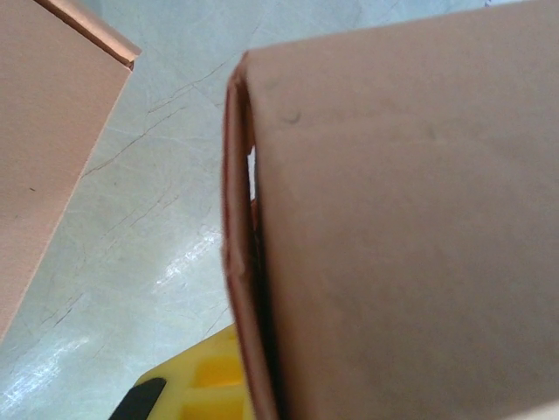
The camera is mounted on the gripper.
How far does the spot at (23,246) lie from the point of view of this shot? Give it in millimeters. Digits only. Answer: 103
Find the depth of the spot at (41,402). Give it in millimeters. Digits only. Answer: 154
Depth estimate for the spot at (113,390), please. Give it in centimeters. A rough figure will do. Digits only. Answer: 18
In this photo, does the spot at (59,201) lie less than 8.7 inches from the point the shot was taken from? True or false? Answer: true
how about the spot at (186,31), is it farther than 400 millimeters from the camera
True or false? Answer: false
